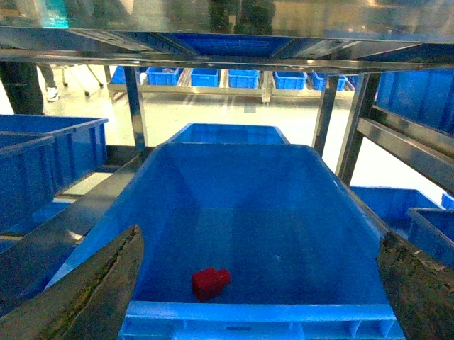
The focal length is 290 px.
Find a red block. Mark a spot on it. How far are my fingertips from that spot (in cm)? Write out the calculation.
Where the fingertips would meet: pixel (256, 241), depth ≈ 10.1 cm
Red block: pixel (210, 281), depth ≈ 42.3 cm
Forward = object depth - fingertip depth = 42.3 - 10.1 = 32.2 cm
Right of the fingertips ≈ -3.9 cm
Down from the fingertips ≈ 13.3 cm
Total distance = √(forward² + right² + down²) = √(32.2² + (-3.9)² + 13.3²) = 35.1 cm
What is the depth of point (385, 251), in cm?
9.5
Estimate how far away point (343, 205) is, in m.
0.406
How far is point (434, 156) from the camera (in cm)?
61.6
